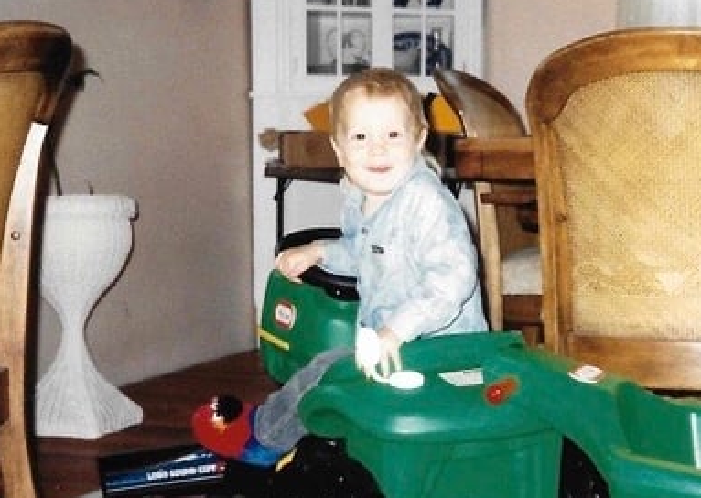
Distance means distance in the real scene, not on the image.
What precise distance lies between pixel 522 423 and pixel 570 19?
3818 mm

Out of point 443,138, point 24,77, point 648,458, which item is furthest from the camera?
point 443,138

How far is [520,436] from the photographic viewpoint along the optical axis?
1689 mm

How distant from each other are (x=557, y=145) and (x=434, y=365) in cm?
45

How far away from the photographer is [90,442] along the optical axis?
3.40m

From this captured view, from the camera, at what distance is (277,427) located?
209 cm

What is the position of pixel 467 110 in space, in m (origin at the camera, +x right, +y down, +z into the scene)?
(0.27, -0.32, 2.77)

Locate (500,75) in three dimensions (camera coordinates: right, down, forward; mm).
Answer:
(662, -764, 5307)

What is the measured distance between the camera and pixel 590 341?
2.01 metres

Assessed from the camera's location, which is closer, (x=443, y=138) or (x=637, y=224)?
(x=637, y=224)

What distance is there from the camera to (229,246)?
16.4 ft

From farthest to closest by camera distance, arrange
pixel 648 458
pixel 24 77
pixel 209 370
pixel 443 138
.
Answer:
pixel 209 370
pixel 443 138
pixel 24 77
pixel 648 458

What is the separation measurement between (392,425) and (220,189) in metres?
3.37

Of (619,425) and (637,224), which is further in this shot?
(637,224)

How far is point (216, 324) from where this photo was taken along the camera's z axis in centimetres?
491

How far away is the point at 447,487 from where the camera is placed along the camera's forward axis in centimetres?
170

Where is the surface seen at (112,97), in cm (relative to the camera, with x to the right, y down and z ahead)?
(-79, -50, 411)

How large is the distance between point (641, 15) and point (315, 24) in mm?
1347

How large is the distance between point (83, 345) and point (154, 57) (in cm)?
124

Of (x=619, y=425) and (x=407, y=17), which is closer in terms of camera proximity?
(x=619, y=425)

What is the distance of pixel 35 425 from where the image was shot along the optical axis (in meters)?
3.50

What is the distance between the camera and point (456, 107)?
276 centimetres

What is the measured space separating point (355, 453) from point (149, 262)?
2781mm
